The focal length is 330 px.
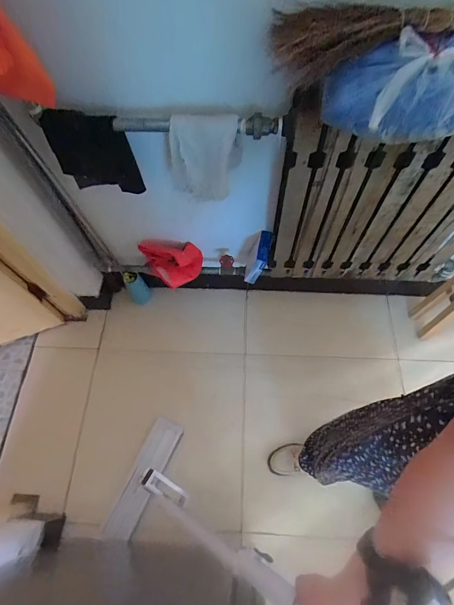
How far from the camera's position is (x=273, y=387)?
53.37 inches

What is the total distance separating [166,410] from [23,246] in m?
0.746

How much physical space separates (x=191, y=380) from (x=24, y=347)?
71.0cm

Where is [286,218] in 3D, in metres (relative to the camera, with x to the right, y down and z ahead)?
(0.164, -0.233, 0.926)

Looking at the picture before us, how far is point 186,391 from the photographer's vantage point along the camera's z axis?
1304 millimetres

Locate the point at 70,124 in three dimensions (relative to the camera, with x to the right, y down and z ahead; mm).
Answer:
(-336, -381, 716)

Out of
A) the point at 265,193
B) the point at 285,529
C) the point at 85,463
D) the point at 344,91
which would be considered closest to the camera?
the point at 344,91

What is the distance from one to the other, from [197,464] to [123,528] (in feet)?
0.980

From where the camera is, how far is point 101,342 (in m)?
1.369

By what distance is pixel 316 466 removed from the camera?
0.931 metres

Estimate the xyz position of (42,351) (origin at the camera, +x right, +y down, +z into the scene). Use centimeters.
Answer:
(-76.4, 20.3, 138.5)

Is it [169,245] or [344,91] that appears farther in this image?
[169,245]

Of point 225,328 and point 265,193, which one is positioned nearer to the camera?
point 265,193

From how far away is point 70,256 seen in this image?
1.147 meters

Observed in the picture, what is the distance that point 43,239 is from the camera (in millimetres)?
1037

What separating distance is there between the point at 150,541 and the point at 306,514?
0.517 meters

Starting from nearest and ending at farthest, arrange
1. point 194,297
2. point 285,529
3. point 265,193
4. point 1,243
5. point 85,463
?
point 265,193, point 1,243, point 285,529, point 85,463, point 194,297

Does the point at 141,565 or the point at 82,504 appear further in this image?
the point at 82,504

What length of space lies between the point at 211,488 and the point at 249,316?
0.679 metres

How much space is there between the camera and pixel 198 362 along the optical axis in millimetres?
1355

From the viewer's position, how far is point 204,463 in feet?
3.944

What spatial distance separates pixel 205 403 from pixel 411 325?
0.891 meters

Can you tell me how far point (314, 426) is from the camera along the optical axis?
129.4cm
